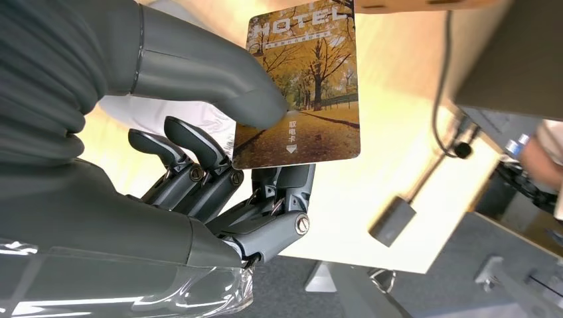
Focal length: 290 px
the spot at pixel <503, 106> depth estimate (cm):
34.7
